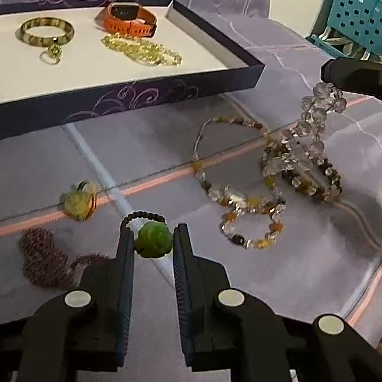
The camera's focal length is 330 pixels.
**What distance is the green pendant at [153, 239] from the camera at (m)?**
0.123 m

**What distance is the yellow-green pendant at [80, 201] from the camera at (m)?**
0.195 m

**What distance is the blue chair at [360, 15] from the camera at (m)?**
0.754 m

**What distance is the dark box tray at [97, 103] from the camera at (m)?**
0.247 m

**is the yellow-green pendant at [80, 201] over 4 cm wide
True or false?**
false

